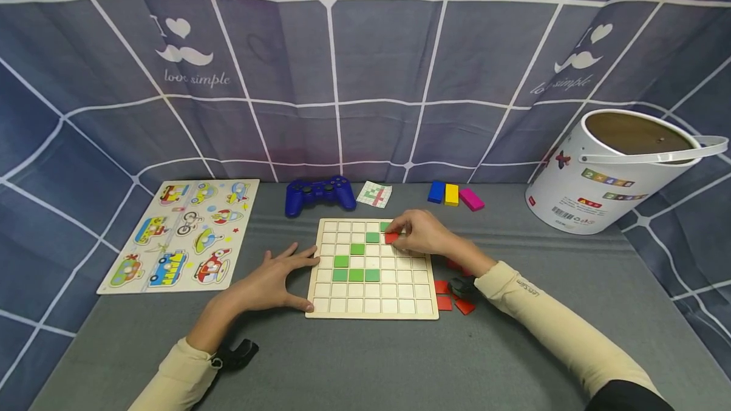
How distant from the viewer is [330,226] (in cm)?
58.6

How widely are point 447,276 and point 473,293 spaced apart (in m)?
0.05

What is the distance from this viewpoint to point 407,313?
471mm

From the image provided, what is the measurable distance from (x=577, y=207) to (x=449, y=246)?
0.951 ft

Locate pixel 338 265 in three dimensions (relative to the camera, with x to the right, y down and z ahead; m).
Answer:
(-0.050, 0.125, 0.525)

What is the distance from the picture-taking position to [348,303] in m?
0.48

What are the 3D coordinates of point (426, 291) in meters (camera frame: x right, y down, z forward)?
(0.109, 0.168, 0.494)

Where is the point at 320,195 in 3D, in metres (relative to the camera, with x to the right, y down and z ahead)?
(-0.097, -0.023, 0.603)

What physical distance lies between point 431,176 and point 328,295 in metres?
0.38

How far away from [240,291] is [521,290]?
15.52 inches

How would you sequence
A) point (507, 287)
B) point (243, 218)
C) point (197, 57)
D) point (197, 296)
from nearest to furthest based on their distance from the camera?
point (507, 287)
point (197, 57)
point (197, 296)
point (243, 218)

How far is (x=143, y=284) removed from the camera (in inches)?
19.64

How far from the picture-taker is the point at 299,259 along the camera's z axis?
48.6cm

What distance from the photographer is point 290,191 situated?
60.4 centimetres

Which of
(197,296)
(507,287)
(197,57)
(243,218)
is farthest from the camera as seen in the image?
(243,218)

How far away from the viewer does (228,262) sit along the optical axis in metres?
0.53

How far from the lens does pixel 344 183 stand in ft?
2.02

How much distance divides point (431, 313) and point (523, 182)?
0.44m

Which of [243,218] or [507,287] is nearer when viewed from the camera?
[507,287]

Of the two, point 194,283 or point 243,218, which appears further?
point 243,218

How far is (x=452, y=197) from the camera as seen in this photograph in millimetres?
632

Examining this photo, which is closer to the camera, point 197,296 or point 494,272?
point 494,272

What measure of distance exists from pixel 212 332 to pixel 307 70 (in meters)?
0.44
